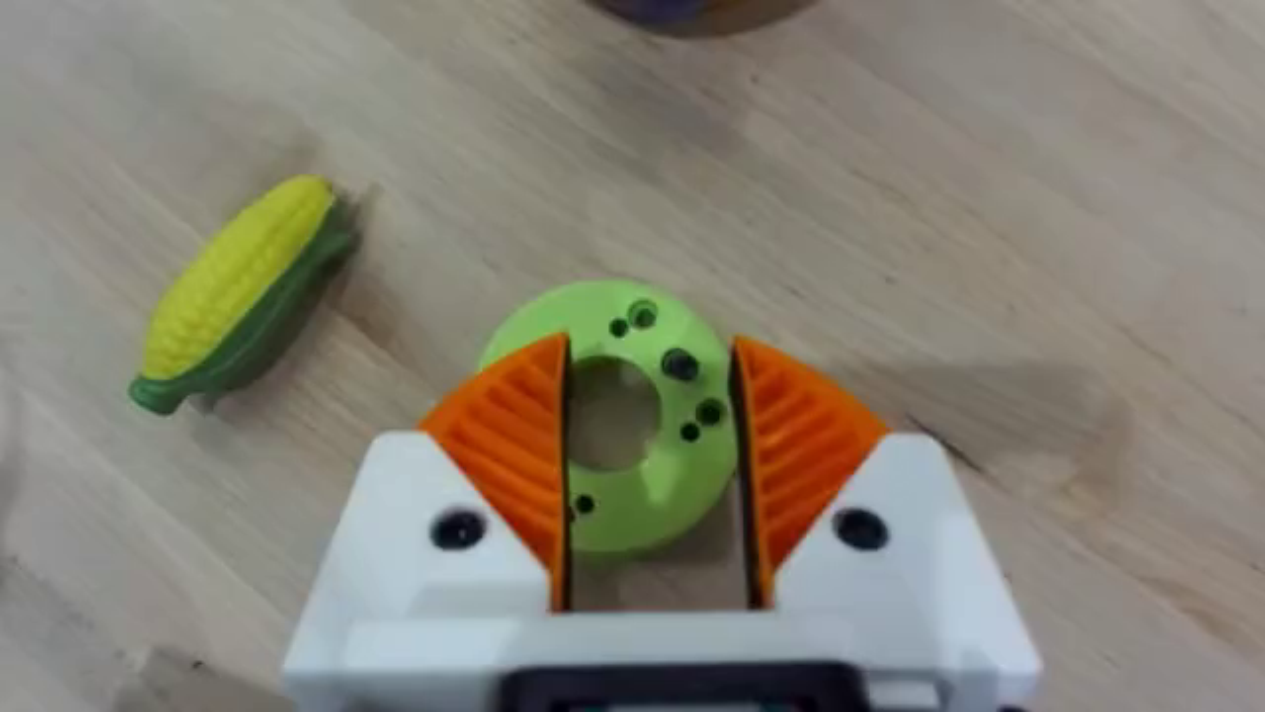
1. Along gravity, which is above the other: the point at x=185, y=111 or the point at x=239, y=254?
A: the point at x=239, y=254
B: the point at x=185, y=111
A
